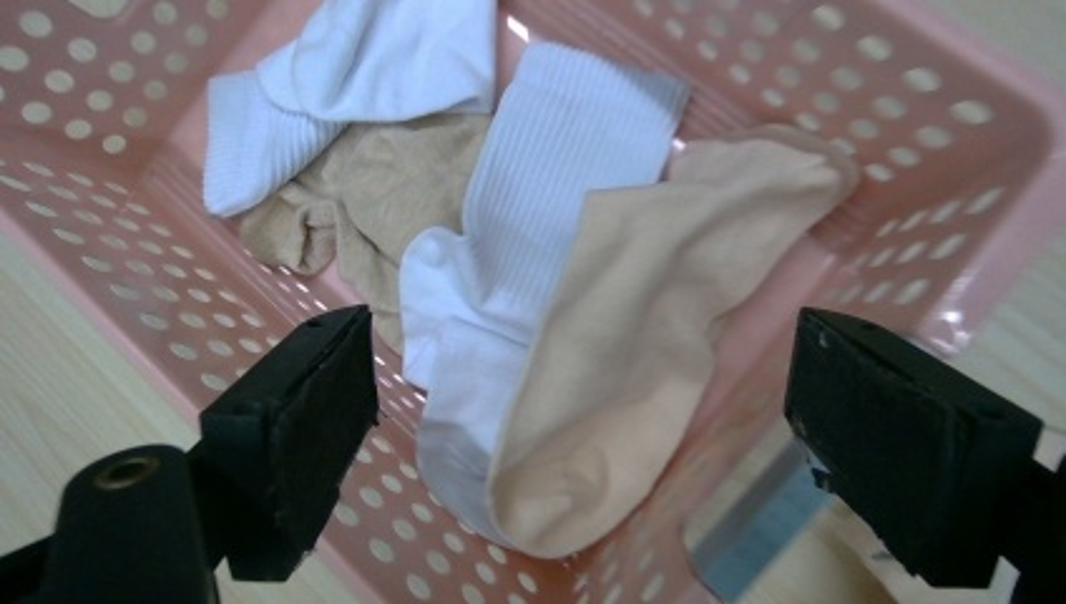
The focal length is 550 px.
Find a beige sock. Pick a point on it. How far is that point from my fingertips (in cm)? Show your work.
Where the fingertips would meet: at (575, 333), depth ≈ 11.2 cm
Beige sock: at (687, 237), depth ≈ 17.4 cm
Ahead = object depth − fingertip depth = 17.4 − 11.2 = 6.2 cm
Right of the fingertips ≈ 4.1 cm
Down from the fingertips ≈ -2.7 cm
Total distance = √(ahead² + right² + down²) = √(6.2² + 4.1² + (-2.7)²) = 7.9 cm
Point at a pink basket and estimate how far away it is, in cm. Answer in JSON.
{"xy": [861, 69], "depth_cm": 15.8}
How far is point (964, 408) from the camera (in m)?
0.063
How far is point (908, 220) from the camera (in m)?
0.177
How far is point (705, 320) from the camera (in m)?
0.199
